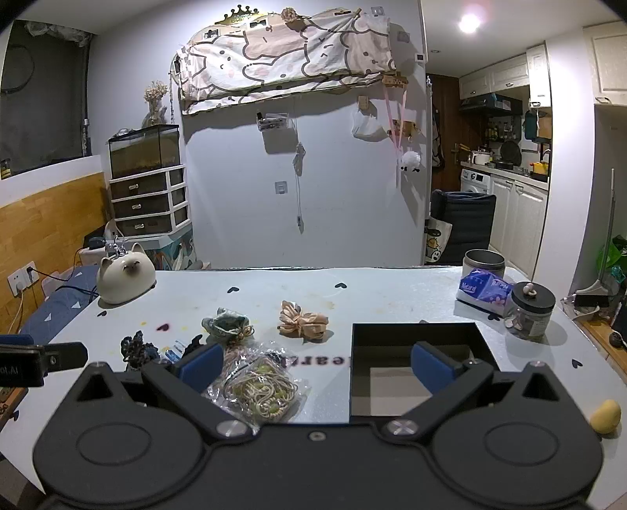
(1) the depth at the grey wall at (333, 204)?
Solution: 1318 millimetres.
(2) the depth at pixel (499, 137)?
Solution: 2606 millimetres.
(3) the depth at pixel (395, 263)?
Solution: 1416 millimetres.
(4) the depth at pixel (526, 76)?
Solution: 1477 millimetres.
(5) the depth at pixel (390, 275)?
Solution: 731 millimetres.
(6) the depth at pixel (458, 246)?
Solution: 1410 millimetres.
